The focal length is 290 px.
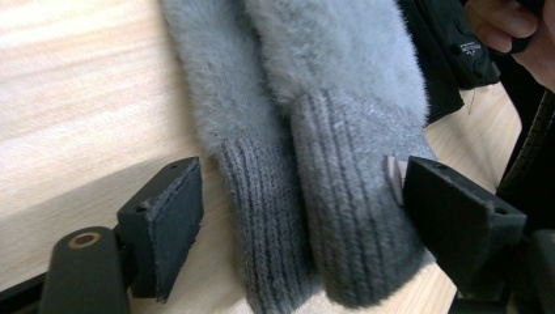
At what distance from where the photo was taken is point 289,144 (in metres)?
0.12

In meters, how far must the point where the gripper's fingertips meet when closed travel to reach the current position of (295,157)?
0.009

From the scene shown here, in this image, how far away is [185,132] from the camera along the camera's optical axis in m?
0.12

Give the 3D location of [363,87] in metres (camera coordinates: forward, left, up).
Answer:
(0.115, -0.035, 0.029)

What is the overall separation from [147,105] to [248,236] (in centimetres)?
6.6

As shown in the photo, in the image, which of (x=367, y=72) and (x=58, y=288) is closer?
(x=58, y=288)

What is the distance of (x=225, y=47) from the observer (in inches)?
4.87

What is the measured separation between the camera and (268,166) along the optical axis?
0.378 feet

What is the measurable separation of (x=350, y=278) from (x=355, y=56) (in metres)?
0.09

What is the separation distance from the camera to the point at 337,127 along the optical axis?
0.354ft

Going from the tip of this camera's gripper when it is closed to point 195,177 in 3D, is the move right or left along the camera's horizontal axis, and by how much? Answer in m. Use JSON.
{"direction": "left", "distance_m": 0.035}

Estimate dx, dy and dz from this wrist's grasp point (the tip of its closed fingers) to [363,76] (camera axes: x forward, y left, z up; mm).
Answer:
(3, -25, 41)

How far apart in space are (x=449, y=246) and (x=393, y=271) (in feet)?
0.08

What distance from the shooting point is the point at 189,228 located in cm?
8.4

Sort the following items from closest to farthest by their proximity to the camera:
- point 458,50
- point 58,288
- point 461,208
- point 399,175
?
point 58,288, point 461,208, point 399,175, point 458,50

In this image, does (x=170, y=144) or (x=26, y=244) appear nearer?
(x=26, y=244)

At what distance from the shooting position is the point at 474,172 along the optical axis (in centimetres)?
25.5

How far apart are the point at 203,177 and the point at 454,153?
0.728ft

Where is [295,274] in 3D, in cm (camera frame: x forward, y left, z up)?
(11.3, -0.7, -4.7)

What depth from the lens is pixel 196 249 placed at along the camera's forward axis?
0.11 meters

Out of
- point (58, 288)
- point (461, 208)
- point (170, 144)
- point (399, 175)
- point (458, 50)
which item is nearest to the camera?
point (58, 288)

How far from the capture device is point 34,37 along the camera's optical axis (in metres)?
0.10

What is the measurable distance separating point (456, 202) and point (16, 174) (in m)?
0.13

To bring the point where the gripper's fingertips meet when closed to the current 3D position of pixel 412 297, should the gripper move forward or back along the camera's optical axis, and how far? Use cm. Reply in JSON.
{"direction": "forward", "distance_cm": 5.1}

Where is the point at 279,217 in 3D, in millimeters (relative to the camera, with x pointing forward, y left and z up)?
(112, -1, -24)

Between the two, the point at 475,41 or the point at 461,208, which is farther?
the point at 475,41
